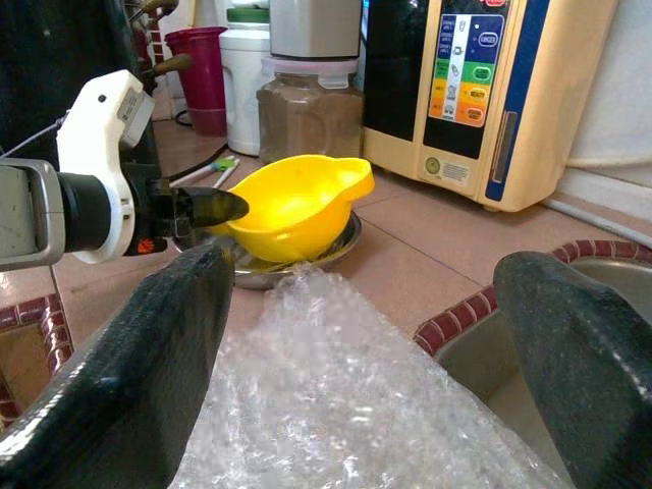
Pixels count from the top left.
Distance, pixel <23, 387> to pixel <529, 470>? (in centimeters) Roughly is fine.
34
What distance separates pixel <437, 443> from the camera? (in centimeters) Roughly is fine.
16
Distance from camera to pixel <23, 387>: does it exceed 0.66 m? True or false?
false
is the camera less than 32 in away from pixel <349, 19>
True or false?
true
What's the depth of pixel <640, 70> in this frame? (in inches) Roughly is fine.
17
